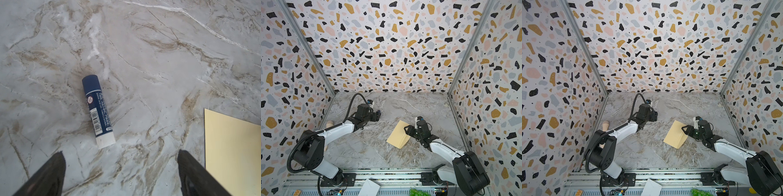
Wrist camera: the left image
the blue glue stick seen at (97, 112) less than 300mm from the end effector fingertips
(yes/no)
yes

